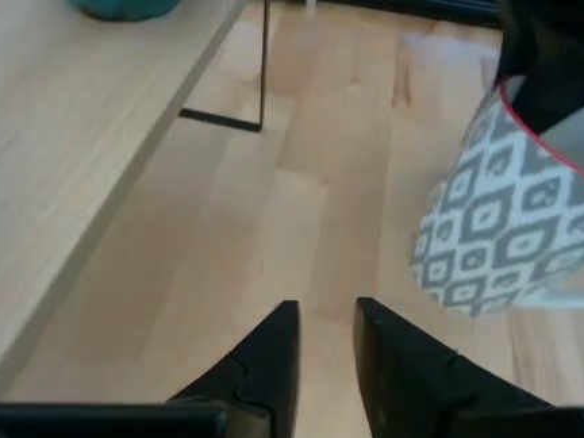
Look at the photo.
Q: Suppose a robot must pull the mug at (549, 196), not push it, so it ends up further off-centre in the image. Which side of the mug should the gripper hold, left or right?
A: right
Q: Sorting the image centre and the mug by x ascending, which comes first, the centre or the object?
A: the centre
